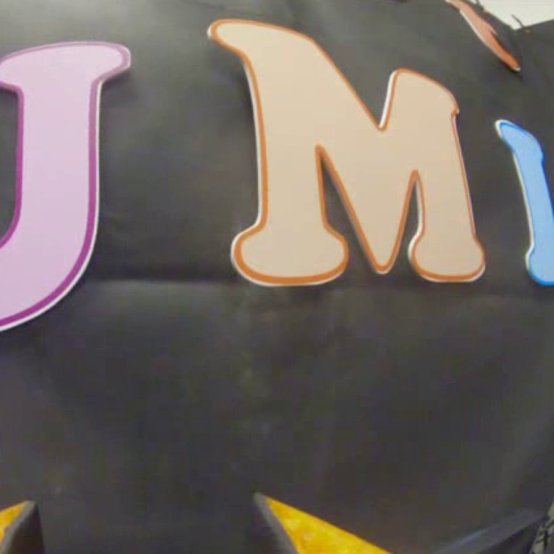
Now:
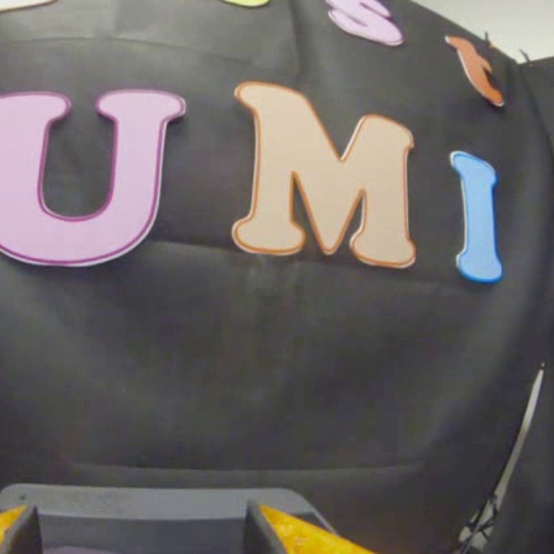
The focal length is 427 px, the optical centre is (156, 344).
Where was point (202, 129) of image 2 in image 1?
[162, 92]
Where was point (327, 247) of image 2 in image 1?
[380, 262]
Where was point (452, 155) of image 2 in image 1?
[497, 124]
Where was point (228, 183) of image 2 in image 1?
[216, 173]
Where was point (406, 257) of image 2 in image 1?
[475, 265]
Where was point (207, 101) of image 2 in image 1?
[166, 51]
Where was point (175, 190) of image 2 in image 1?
[129, 193]
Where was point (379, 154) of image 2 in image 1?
[425, 120]
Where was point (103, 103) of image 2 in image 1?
[2, 70]
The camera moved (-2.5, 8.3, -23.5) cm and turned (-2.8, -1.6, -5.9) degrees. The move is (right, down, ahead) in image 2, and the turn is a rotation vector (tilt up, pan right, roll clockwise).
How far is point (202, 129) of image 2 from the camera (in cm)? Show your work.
In image 1: (162, 92)
Lens distortion: too large to triangulate
Depth ≈ 53.2 cm
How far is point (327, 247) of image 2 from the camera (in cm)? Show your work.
In image 1: (380, 262)
Lens distortion: too large to triangulate
Depth ≈ 57.5 cm
